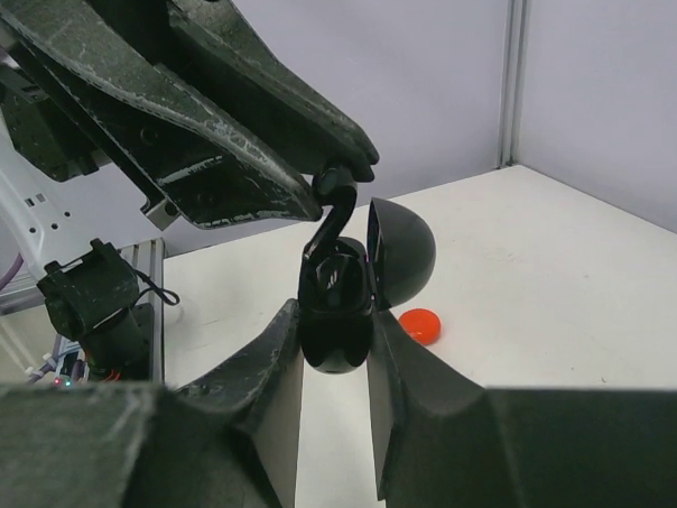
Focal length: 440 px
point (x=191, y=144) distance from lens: 14.7 centimetres
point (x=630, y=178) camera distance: 67.2 centimetres
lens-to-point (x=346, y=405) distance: 42.7 centimetres
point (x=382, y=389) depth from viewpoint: 9.8 centimetres
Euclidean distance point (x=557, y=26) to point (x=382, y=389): 83.5 centimetres
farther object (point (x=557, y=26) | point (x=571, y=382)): point (x=557, y=26)
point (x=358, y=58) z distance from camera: 75.3 centimetres
